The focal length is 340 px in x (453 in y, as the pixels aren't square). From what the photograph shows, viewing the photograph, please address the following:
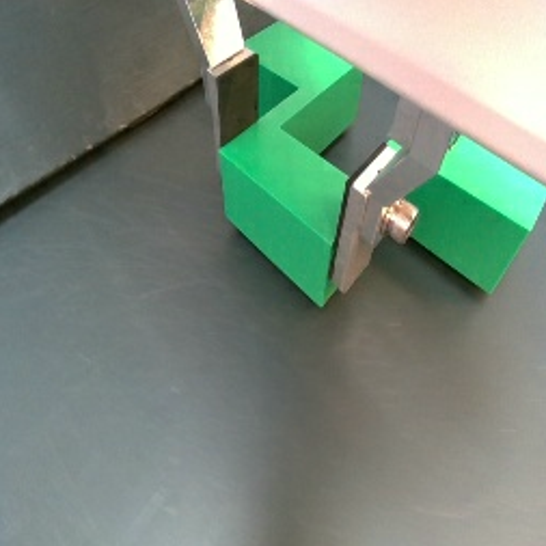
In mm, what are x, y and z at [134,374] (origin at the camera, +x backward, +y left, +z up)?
(-134, 55, -31)

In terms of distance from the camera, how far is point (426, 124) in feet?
0.312

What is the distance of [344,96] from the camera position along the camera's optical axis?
0.676ft

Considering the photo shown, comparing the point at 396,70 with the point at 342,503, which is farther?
the point at 342,503

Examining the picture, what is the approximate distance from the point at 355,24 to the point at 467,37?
22 mm

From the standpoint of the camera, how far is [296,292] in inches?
6.09

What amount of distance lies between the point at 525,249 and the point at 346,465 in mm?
127

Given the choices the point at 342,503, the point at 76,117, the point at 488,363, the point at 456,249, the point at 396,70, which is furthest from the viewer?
the point at 76,117

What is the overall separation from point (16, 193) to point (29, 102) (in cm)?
3.7

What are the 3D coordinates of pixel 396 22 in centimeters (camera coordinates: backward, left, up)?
(-6.6, -2.4, 3.7)

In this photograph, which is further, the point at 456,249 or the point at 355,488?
the point at 456,249

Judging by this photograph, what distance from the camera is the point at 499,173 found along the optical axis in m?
0.154

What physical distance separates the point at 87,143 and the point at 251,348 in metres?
0.135

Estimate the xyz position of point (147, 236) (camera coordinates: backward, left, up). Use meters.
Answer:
(-0.169, 0.063, 0.014)

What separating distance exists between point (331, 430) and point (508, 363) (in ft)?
0.256

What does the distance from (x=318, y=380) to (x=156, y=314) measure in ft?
0.239

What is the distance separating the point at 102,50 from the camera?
7.63 inches

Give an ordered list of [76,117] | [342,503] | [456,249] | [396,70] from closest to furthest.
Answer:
[396,70] < [342,503] < [456,249] < [76,117]

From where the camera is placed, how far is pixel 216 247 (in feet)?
0.546

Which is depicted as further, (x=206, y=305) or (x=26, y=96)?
(x=26, y=96)

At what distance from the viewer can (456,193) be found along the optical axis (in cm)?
15.1

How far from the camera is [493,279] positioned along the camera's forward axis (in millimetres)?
156

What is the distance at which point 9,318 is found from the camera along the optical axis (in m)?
0.144
